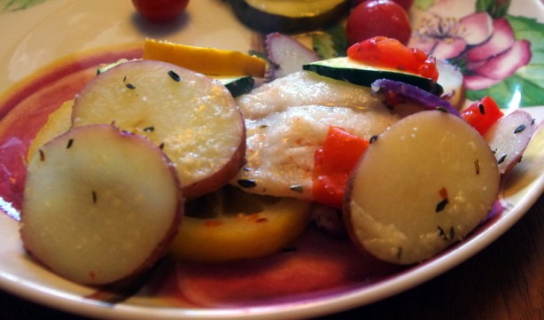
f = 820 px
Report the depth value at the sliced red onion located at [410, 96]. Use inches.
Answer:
11.3
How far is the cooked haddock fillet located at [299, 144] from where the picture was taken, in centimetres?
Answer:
28.2
